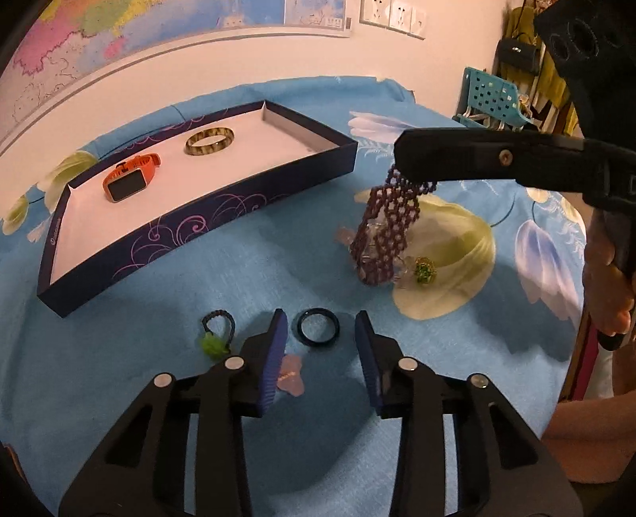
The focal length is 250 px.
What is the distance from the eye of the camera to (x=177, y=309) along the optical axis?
124 mm

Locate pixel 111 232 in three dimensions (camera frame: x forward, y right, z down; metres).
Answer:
(0.156, -0.184, -0.021)

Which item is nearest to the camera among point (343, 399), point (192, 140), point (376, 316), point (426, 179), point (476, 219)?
point (426, 179)

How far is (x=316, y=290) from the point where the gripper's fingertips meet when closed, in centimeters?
1.8

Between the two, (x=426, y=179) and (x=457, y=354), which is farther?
(x=457, y=354)

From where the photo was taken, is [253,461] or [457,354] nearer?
[253,461]

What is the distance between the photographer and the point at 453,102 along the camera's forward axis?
27.40 inches

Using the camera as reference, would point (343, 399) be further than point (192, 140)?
No

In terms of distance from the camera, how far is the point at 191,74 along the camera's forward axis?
0.25 m

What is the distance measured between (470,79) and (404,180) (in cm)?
99.0

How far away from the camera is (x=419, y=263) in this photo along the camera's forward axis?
0.505 ft

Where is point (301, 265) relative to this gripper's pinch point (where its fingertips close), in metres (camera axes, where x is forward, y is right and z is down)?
(0.020, -0.011, -0.029)

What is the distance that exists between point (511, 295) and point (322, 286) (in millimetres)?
143

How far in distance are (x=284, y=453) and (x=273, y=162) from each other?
231mm

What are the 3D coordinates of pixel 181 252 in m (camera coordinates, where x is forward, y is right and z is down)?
(0.150, -0.095, -0.003)

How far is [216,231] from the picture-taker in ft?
0.54

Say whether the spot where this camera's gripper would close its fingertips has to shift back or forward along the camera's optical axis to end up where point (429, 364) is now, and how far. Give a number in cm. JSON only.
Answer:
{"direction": "back", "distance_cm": 1.8}

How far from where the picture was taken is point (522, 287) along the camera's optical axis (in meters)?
0.15

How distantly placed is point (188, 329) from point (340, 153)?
175 millimetres

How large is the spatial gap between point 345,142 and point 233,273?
0.16 meters

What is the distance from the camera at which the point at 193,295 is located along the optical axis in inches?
5.15

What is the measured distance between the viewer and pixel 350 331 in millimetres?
125

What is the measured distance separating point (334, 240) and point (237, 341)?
0.09m

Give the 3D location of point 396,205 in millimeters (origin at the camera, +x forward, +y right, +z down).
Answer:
(93, 31, -21)

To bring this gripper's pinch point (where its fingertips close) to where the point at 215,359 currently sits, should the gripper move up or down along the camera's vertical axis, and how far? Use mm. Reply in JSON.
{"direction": "down", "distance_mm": 18}

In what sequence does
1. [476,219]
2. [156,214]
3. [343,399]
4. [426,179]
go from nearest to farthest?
[426,179] < [343,399] < [156,214] < [476,219]

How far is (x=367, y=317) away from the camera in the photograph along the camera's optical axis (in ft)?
0.36
